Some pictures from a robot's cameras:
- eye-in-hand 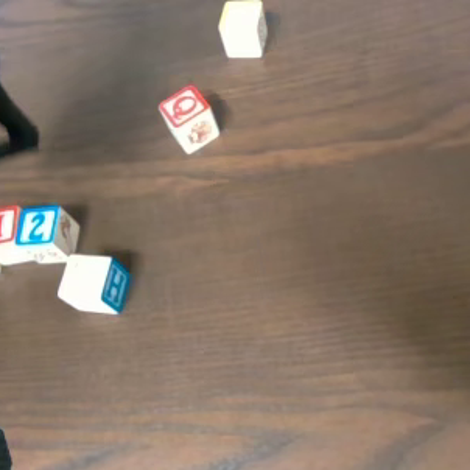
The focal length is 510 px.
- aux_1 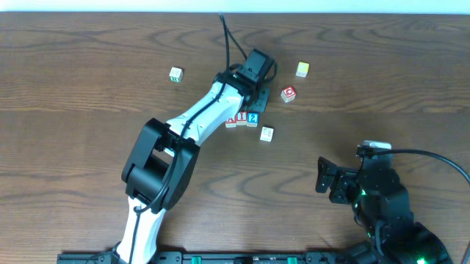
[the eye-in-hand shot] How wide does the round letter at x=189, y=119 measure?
1.3 inches.

